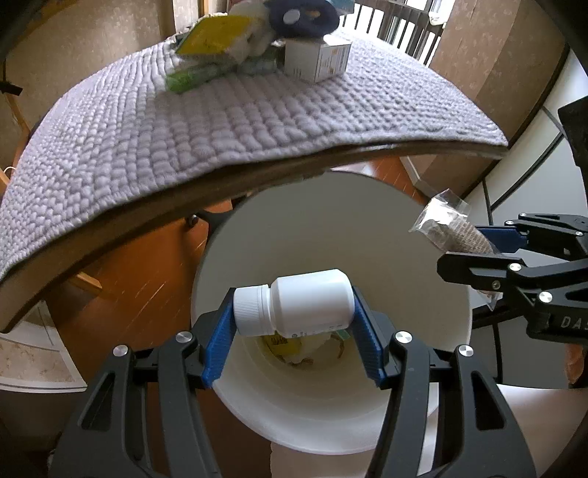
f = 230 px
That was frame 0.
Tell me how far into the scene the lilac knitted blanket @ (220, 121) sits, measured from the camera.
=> 12.9 centimeters
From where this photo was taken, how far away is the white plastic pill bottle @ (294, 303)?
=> 9.6 centimeters
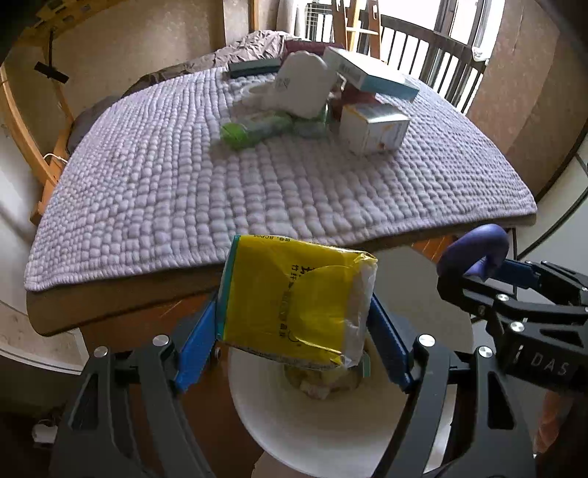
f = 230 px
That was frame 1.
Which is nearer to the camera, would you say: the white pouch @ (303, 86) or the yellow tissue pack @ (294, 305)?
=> The yellow tissue pack
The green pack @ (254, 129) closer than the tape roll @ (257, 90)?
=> Yes
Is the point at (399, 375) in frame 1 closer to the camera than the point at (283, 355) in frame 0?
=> Yes
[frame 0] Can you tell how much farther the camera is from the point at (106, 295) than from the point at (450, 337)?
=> 62.8 centimeters
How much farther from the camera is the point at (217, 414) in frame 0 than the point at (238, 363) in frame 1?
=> 42.2 centimeters
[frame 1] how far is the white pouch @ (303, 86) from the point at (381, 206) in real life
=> 13.8 centimeters
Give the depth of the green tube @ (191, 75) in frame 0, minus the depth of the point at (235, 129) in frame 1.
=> -4.5 centimeters
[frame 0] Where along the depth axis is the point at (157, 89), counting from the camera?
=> 15.4 centimeters
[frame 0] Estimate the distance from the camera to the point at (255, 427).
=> 12.4 centimeters
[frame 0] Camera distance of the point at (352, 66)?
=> 20.1 centimeters
